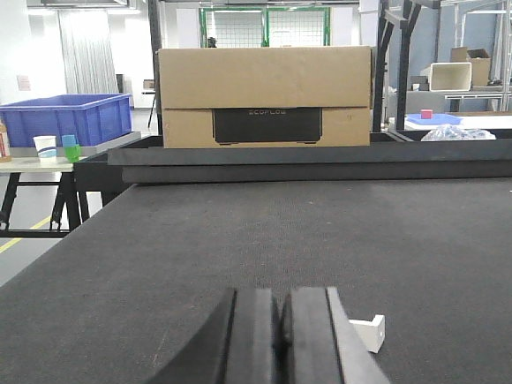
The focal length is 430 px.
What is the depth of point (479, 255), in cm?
57.2
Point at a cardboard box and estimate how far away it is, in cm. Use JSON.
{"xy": [295, 96], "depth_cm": 93.1}
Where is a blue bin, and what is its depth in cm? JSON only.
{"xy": [99, 118], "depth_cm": 155.7}
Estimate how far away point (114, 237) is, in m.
0.66
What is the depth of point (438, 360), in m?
0.37
